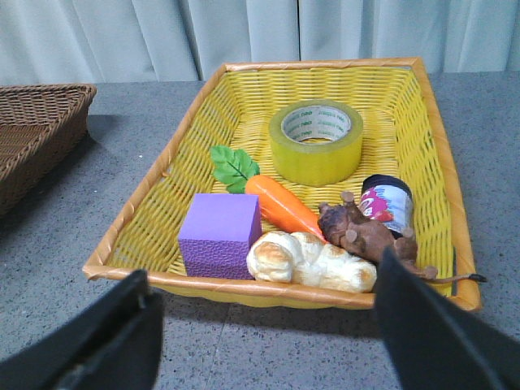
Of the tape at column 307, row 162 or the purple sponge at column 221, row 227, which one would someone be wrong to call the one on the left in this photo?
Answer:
the tape
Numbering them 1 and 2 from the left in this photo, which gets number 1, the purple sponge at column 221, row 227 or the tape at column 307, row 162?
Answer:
the purple sponge
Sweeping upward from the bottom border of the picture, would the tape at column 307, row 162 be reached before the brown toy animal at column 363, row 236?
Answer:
no
